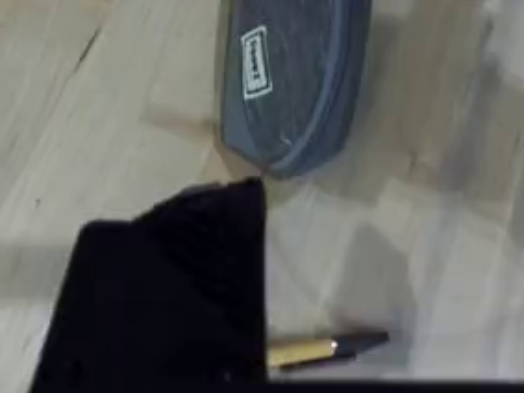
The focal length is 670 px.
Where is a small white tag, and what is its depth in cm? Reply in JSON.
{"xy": [258, 82], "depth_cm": 36.6}
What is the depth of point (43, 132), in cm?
38.0
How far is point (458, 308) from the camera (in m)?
0.405
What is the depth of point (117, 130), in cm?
39.0
